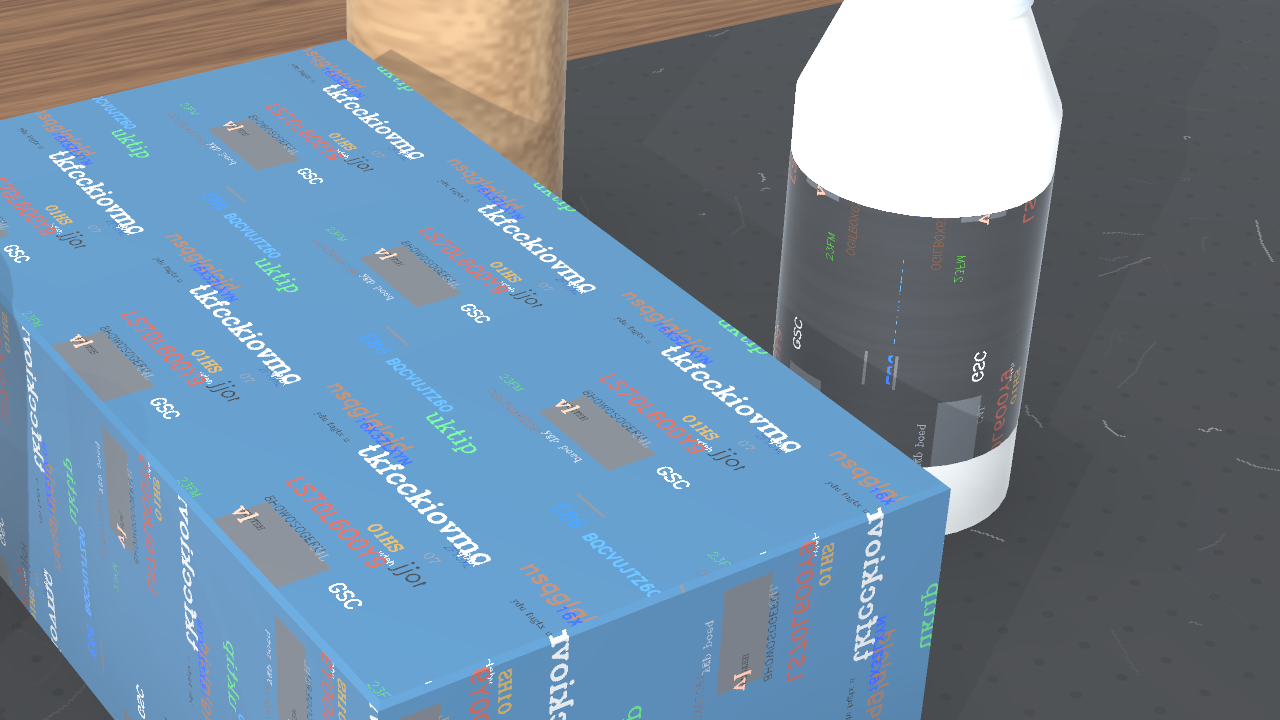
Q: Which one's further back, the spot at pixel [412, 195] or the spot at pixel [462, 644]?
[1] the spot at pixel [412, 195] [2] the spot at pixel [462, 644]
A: 1
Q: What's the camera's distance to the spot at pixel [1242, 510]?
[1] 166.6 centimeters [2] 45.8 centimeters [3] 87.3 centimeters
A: 2
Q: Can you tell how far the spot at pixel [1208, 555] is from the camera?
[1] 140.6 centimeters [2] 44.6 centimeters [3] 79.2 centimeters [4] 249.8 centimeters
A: 2
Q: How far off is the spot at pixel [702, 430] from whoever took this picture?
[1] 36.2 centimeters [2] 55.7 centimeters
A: 1
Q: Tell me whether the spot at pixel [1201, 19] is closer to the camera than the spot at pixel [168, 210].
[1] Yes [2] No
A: 2
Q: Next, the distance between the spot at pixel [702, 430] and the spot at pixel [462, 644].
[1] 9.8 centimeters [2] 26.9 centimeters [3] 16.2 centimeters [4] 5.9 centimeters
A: 4
